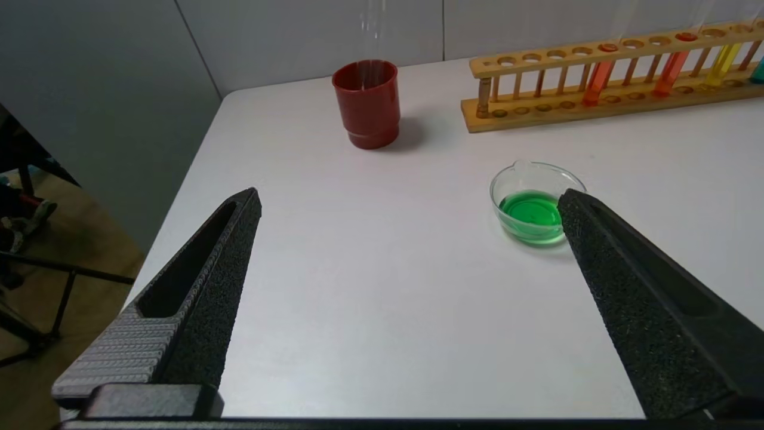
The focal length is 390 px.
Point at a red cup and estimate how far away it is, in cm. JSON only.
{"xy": [367, 101], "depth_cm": 45.9}
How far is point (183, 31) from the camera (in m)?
0.62
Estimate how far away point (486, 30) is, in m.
0.63
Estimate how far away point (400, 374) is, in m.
0.31
